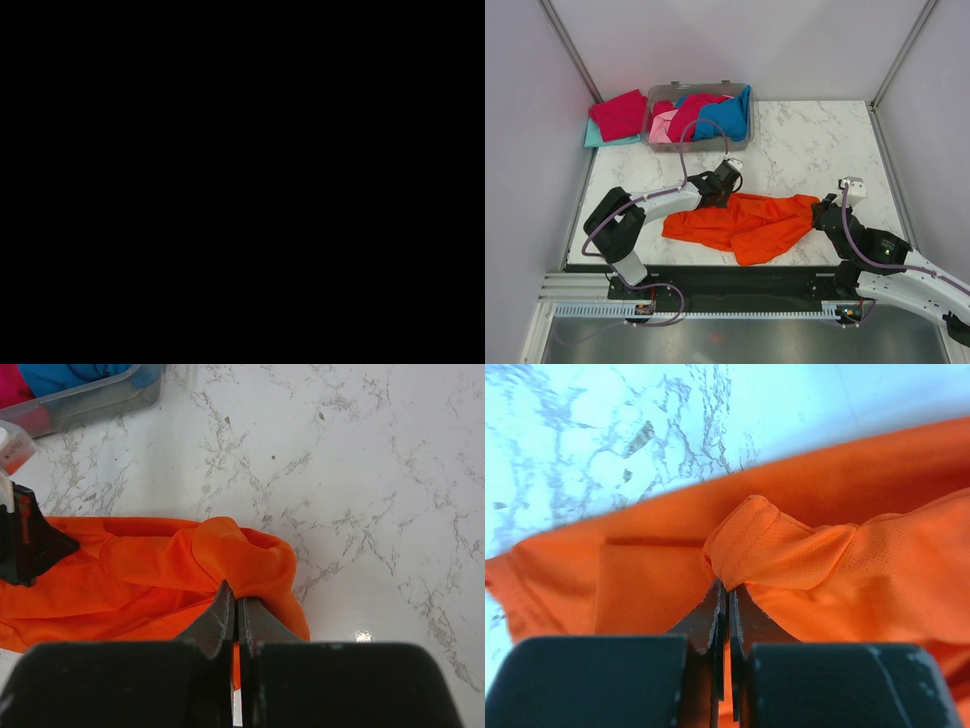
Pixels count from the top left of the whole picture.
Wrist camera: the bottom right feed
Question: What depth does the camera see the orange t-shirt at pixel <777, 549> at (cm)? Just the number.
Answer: 13.1

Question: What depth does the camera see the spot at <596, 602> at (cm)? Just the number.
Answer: 17.5

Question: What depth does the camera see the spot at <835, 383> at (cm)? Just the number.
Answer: 15.0

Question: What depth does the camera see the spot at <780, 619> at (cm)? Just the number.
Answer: 16.2

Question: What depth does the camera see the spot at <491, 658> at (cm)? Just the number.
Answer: 23.0

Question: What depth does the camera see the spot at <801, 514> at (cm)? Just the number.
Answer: 16.5

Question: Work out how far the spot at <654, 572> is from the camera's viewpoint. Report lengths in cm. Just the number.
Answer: 17.1

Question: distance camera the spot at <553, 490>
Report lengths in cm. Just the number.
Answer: 18.5

